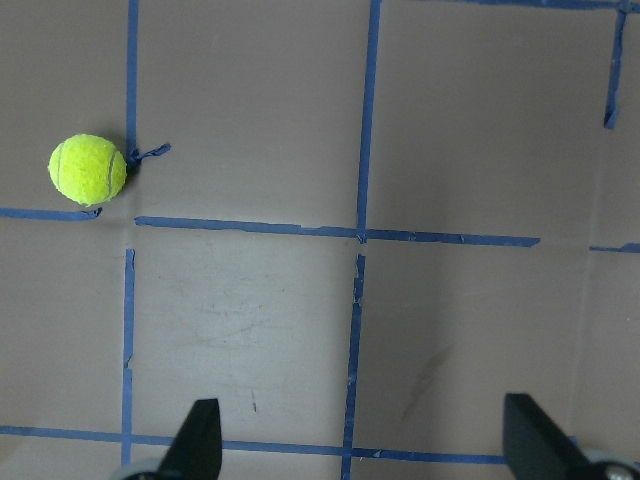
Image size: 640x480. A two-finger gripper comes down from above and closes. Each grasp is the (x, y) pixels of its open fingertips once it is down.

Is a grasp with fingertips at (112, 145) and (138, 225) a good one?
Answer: No

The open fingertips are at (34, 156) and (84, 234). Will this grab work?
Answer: No

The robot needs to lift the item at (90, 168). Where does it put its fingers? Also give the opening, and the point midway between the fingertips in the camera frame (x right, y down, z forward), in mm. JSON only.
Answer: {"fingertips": [[90, 214], [95, 124]], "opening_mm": 86, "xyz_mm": [-220, -69, 444]}

